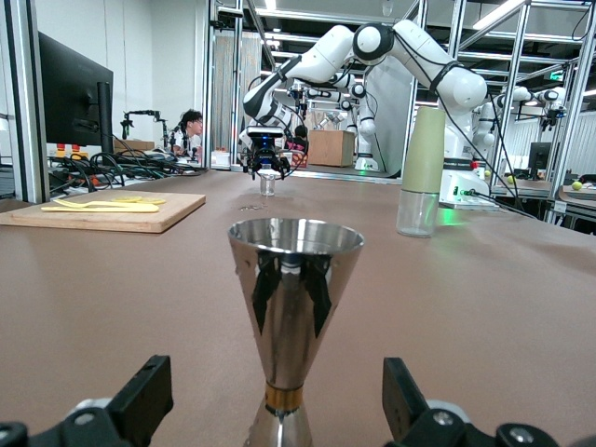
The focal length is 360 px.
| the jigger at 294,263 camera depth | 11.4cm |
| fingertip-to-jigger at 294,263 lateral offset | right by 0.8cm |
